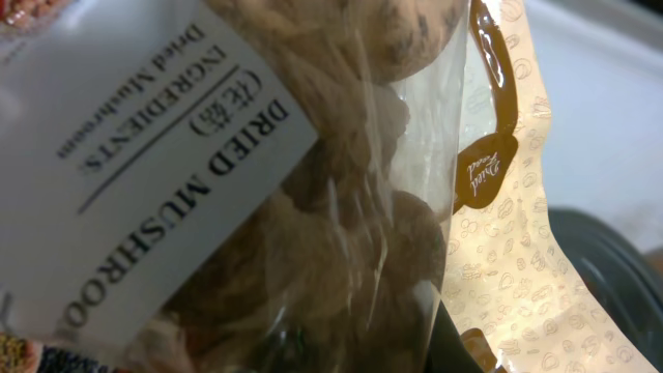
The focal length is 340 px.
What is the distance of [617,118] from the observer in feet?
1.109

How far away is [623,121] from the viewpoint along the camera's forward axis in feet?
1.125

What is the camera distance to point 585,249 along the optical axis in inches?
10.87

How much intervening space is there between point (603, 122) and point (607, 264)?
0.509 feet

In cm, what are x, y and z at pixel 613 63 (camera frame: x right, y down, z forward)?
(24.0, -10.6, 28.6)

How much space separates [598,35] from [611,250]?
17.4 cm

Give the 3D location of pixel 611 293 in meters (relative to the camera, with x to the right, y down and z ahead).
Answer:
(0.227, 0.087, 0.272)

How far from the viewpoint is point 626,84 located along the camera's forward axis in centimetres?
30.4

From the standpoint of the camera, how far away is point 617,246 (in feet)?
0.900

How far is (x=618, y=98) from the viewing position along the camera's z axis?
317mm

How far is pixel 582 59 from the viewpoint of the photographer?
0.911ft

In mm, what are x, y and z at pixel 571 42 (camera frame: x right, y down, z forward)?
(189, -115, 265)

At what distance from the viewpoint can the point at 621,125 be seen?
0.347 meters

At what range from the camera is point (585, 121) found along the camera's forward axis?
13.33 inches
